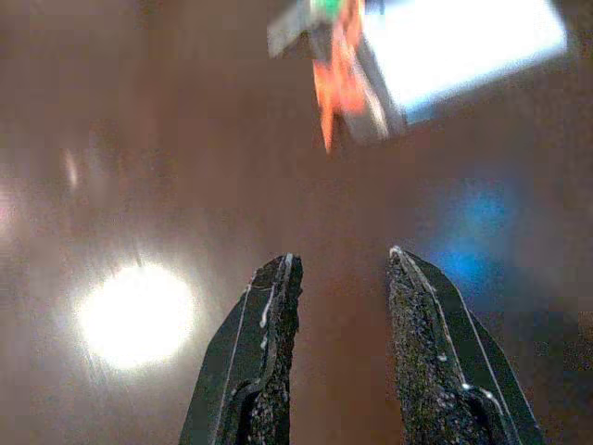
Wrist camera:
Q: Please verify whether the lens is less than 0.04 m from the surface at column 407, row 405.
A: no
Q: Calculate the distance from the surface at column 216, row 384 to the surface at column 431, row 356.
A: 0.042 m
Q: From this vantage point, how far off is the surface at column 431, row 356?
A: 0.075 m
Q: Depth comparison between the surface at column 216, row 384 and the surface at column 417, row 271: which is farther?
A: the surface at column 417, row 271
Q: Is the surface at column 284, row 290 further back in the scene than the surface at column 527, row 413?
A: yes
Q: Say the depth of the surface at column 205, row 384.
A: 0.067 m
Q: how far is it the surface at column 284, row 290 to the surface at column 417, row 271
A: 0.033 m
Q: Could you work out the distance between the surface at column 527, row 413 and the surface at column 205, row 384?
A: 0.054 m
